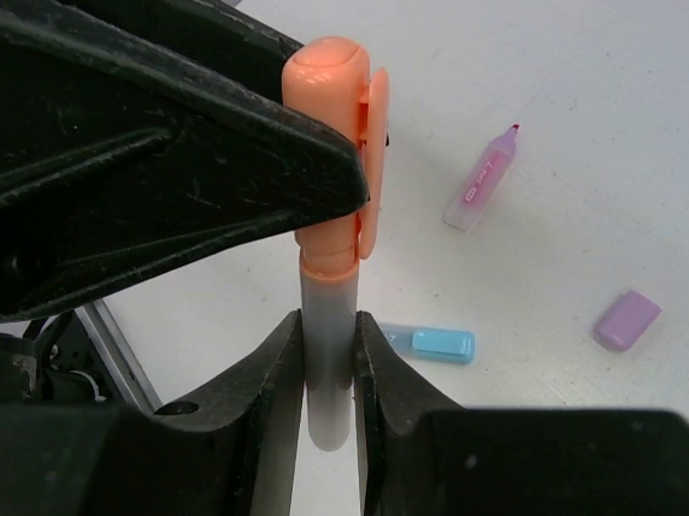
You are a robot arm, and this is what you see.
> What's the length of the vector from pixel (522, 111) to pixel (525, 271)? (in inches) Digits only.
5.8
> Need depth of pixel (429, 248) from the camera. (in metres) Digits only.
0.395
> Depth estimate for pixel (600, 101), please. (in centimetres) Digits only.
39.1
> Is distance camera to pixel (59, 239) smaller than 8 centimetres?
No
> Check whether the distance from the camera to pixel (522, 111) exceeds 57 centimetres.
No
